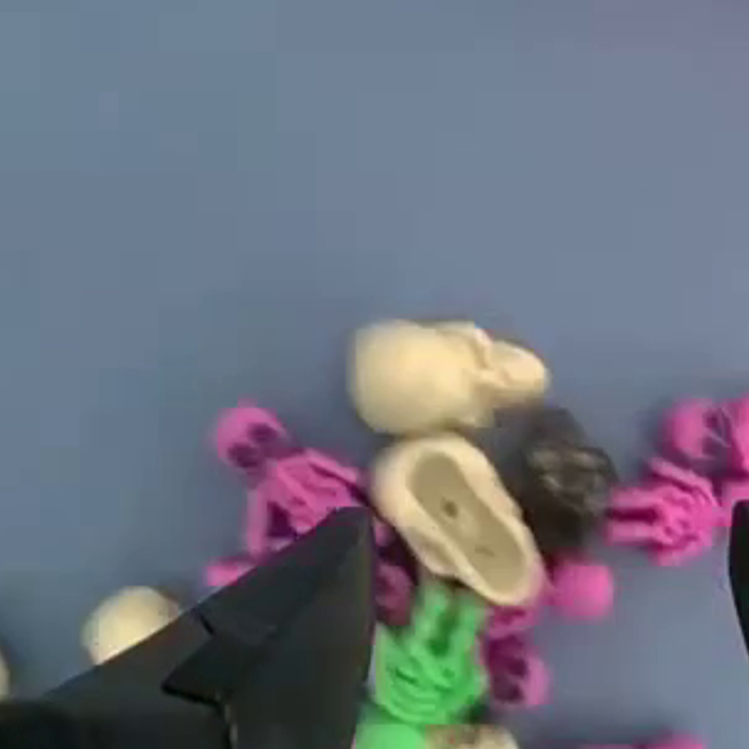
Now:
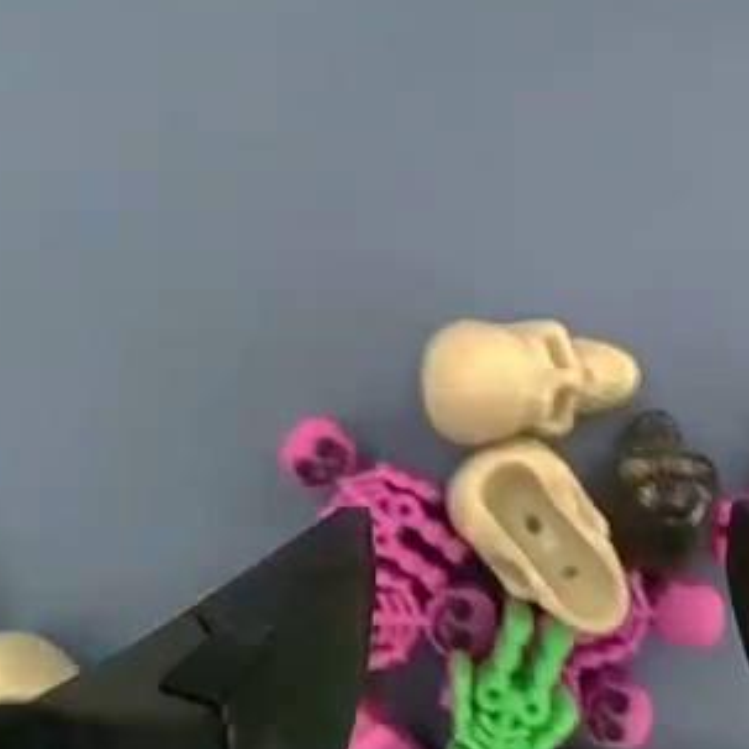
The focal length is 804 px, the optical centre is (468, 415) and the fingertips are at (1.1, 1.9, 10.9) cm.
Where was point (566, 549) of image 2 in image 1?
[482, 532]
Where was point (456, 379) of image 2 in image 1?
[386, 375]
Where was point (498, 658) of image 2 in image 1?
[416, 630]
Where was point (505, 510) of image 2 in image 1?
[427, 495]
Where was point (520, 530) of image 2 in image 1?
[439, 513]
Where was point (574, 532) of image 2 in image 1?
[492, 517]
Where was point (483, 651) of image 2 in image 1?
[401, 623]
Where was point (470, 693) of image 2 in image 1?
[391, 661]
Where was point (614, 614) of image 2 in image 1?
[522, 590]
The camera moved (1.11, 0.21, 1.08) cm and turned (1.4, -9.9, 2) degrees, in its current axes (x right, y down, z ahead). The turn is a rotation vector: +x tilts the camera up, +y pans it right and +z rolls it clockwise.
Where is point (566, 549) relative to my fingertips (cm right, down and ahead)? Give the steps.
Match in image 1: (482, 532)
Lens distortion: small
Corrected for the turn = (482, 532) rotated by (-1.4, 9.9, -2) degrees = (628, 552)
Parallax in x = 628 - 566 = 62 px
Pixels from centre = 628 - 468 = 160 px
Depth = (focal length × move right - pixels from centre × move ahead) / parallax = (804 × 1.11 - 160 × 1.08) / 62 = (892.44 - 172.8) / 62 = 719.64 / 62 = 11.6 cm
Right of the camera = (x - centre x) × depth / focal length = (566 - 468) × 11.6 / 804 = 1.4 cm
Down from the camera = (y - centre y) × depth / focal length = (549 - 415) × 11.6 / 804 = 1.9 cm
From the fingertips = (right, down, depth) - fingertips = (1.4, 1.9, 11.6) - (1.1, 1.9, 10.9) = (0.3, 0.0, 0.7) cm
Between the fingers? maybe
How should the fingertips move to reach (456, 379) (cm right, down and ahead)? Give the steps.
Match in image 1: (386, 375)
Lens distortion: small
Corrected for the turn = (386, 375) rotated by (-1.4, 9.9, -2) degrees = (524, 395)
Parallax in x = 524 - 456 = 68 px
Pixels from centre = 524 - 468 = 56 px
Depth = (focal length × move right - pixels from centre × move ahead) / parallax = (804 × 1.11 - 56 × 1.08) / 68 = (892.44 - 60.48) / 68 = 831.96 / 68 = 12.2 cm
Right of the camera = (x - centre x) × depth / focal length = (456 - 468) × 12.2 / 804 = -0.2 cm
Down from the camera = (y - centre y) × depth / focal length = (379 - 415) × 12.2 / 804 = -0.5 cm
From the fingertips = (right, down, depth) - fingertips = (-0.2, -0.5, 12.2) - (1.1, 1.9, 10.9) = (-1.3, -2.4, 1.3) cm
Between the fingers? no
